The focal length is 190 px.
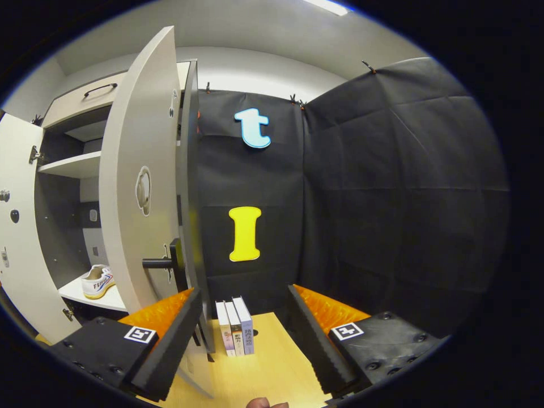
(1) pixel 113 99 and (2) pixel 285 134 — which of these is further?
(2) pixel 285 134

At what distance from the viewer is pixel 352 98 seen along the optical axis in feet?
2.325

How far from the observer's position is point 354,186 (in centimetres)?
79.1

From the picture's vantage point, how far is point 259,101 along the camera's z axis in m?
0.974

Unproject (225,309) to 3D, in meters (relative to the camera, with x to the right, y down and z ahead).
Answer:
(-0.148, 0.421, 0.526)

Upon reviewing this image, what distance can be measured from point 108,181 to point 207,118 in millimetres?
940

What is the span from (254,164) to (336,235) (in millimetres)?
604

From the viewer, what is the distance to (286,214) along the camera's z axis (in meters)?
1.038

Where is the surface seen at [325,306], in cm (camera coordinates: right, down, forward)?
(3.9, 7.6, 10.1)

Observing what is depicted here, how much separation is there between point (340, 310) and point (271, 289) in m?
1.070

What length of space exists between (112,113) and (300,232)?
107.7 cm

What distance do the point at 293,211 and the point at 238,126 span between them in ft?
2.066

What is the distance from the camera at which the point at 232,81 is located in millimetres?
927

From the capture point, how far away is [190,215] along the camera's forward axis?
0.349m

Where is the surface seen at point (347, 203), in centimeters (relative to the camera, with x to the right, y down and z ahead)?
(36.8, -0.3, 82.8)

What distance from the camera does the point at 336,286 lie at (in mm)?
839

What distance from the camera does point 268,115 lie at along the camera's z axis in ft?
3.252

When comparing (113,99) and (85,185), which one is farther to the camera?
(85,185)

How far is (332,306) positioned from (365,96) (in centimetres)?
93.7

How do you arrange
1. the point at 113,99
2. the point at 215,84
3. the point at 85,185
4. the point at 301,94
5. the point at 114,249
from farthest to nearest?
the point at 301,94, the point at 215,84, the point at 85,185, the point at 113,99, the point at 114,249

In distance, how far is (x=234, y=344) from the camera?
0.442m

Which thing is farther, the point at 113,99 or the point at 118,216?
the point at 113,99

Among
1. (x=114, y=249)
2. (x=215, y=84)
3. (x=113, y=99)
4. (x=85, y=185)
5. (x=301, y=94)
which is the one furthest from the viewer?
(x=301, y=94)
